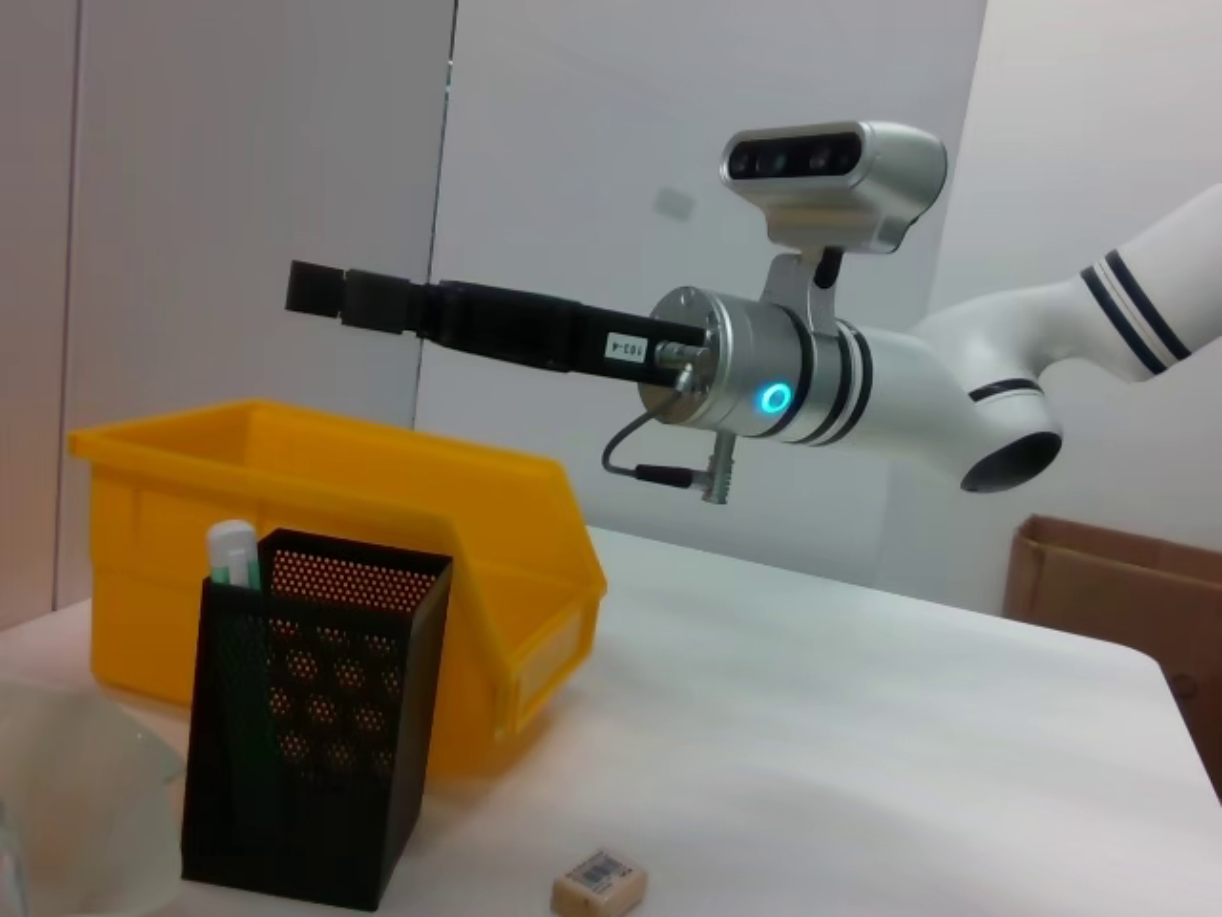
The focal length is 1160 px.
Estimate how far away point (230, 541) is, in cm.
39.1
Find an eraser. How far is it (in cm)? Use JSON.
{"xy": [596, 883], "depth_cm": 42.1}
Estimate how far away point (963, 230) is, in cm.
272.7
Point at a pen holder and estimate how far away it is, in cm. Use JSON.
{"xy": [316, 717], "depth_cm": 39.4}
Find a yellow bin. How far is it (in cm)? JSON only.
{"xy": [363, 509], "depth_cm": 47.3}
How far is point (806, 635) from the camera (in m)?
0.758
